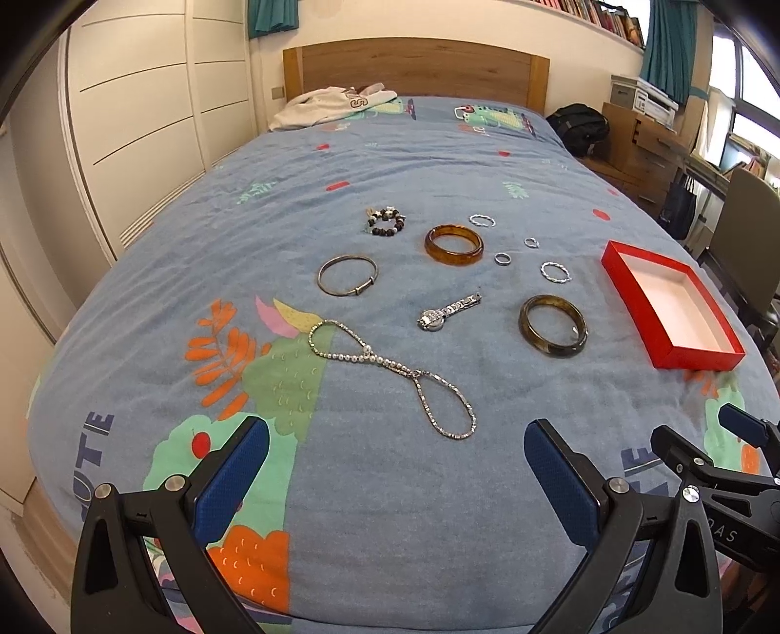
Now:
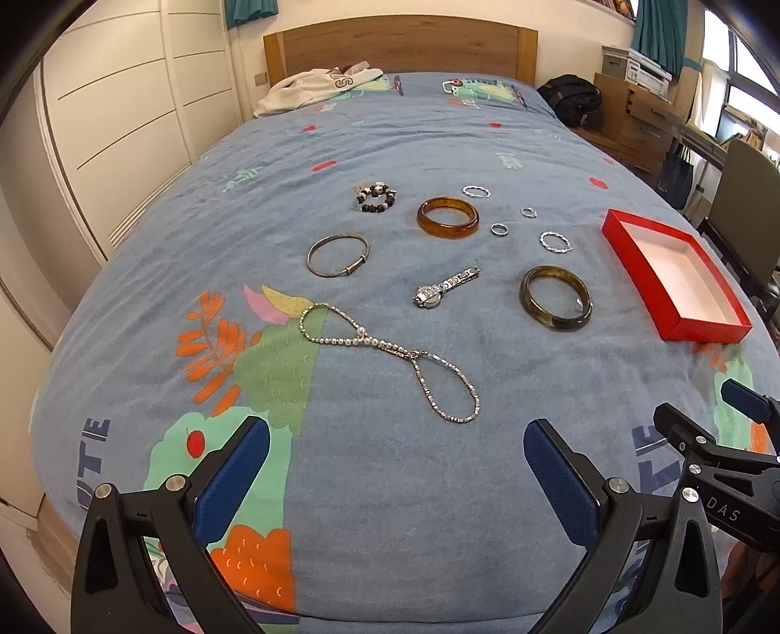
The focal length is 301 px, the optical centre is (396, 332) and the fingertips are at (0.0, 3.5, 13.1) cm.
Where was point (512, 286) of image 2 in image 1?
[512, 312]
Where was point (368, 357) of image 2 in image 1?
[373, 373]
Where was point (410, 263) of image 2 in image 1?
[417, 286]
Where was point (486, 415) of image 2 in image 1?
[482, 432]
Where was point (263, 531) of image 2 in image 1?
[263, 532]
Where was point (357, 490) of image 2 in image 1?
[358, 496]
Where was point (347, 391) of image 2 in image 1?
[352, 404]
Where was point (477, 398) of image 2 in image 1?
[474, 416]
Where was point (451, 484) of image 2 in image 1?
[446, 495]
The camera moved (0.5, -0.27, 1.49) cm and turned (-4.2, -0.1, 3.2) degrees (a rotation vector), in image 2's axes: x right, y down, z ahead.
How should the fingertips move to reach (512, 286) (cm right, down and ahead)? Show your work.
Match in image 1: (512, 312)
Lens distortion: small
Without the rotation = (512, 312) rotated by (4.2, 0.1, -3.2) degrees = (512, 283)
Disparity in y = 283 - 286 = -3 px, too small to triangulate
Depth by eye ≈ 27.8 cm
Right of the camera ≈ 11.5 cm
Down from the camera ≈ -4.6 cm
Offset = (right, down, depth) - fingertips = (11.5, -4.6, 27.8) - (0.0, 3.5, 13.1) = (11.5, -8.1, 14.7) cm
Between the fingers? no
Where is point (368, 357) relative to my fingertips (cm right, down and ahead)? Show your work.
Match in image 1: (373, 373)
Lens distortion: small
Without the rotation = (373, 373) rotated by (4.2, 0.1, -3.2) degrees = (375, 352)
Disparity in x = 375 - 368 = 7 px, too small to triangulate
Depth by eye ≈ 24.0 cm
Right of the camera = (x - centre x) * depth / focal length = (368 - 396) * 24.0 / 301 = -2.2 cm
Down from the camera = (y - centre y) * depth / focal length = (357 - 332) * 24.0 / 301 = 2.0 cm
Offset = (right, down, depth) - fingertips = (-2.2, 2.0, 24.0) - (0.0, 3.5, 13.1) = (-2.2, -1.5, 10.9) cm
Between the fingers? no
